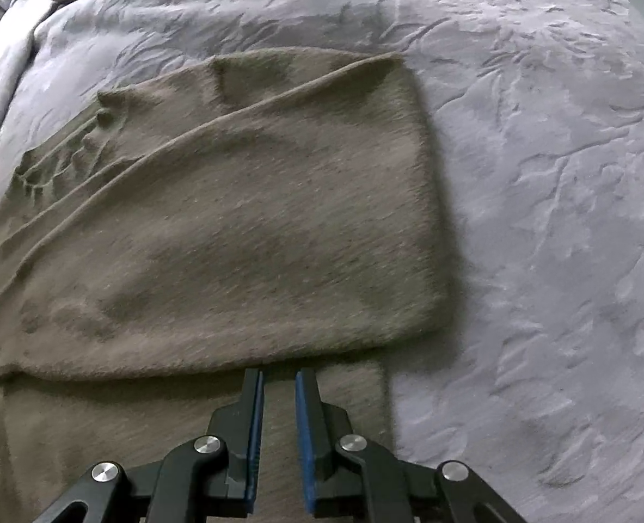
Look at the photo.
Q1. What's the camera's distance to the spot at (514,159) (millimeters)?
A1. 144 millimeters

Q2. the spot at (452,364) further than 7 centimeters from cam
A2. yes

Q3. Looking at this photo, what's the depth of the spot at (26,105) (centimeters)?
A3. 28.8 centimeters

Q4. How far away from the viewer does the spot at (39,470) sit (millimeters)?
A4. 136 millimeters

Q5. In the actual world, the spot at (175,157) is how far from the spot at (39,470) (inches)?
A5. 9.5 inches

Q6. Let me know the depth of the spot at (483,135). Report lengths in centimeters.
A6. 15.2 centimeters

